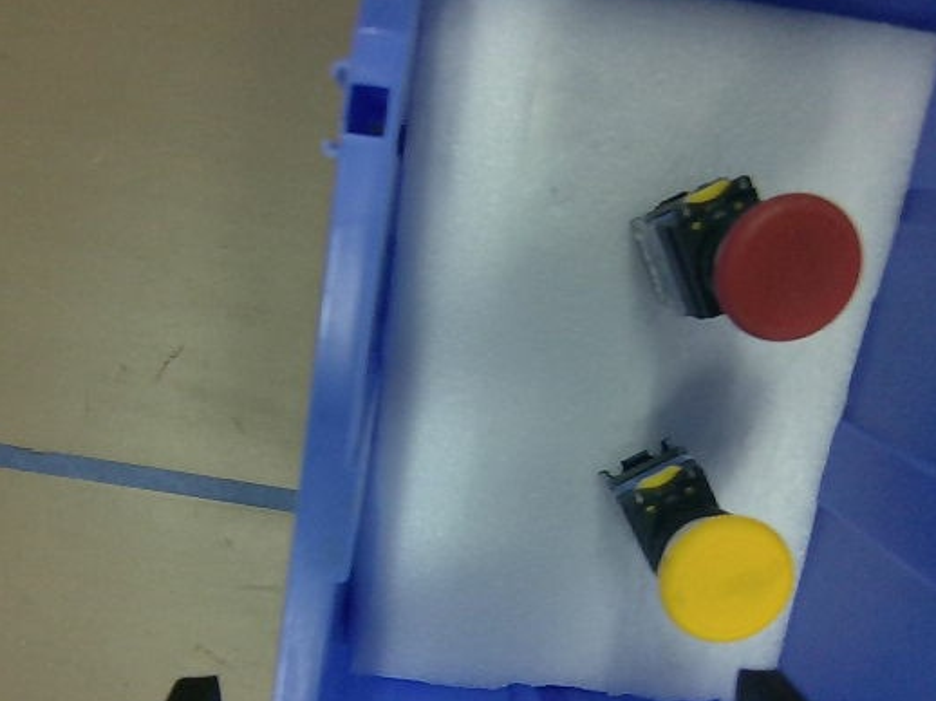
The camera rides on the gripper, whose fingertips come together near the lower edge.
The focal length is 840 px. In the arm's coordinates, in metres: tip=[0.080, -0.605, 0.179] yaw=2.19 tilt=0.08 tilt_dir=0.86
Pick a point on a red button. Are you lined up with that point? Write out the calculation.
Red button: pixel (788, 261)
Going straight down, the gripper lands at: (435, 472)
Gap right in the image ≈ 0.087 m
Gap up in the image ≈ 0.078 m
Image right, in the arm's axes = (cos(yaw), sin(yaw)) = (cos(2.19), sin(2.19)) = (-0.580, 0.814)
Image up, in the arm's axes = (-sin(yaw), cos(yaw)) = (-0.814, -0.580)
Move = gap right × image right + gap up × image up = 0.087 × (-0.580, 0.814) + 0.078 × (-0.814, -0.580) = (-0.114, 0.026) m
Goal = tip + move = (0.080, -0.605) + (-0.114, 0.026) = (-0.034, -0.579) m
Length of the move = √((-0.114)² + 0.026²) = 0.117 m
Lined up (within 0.02 m)? 0.117 ≥ 0.02, so no
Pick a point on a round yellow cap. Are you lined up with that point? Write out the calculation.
Round yellow cap: pixel (729, 568)
Going straight down, the gripper lands at: (435, 472)
Gap right in the image ≈ 0.078 m
Gap up in the image ≈ -0.008 m
Image right, in the arm's axes = (cos(yaw), sin(yaw)) = (cos(2.19), sin(2.19)) = (-0.580, 0.814)
Image up, in the arm's axes = (-sin(yaw), cos(yaw)) = (-0.814, -0.580)
Move = gap right × image right + gap up × image up = 0.078 × (-0.580, 0.814) + (-0.008) × (-0.814, -0.580) = (-0.039, 0.068) m
Goal = tip + move = (0.080, -0.605) + (-0.039, 0.068) = (0.041, -0.537) m
Length of the move = √((-0.039)² + 0.068²) = 0.078 m
Lined up (within 0.02 m)? 0.078 ≥ 0.02, so no
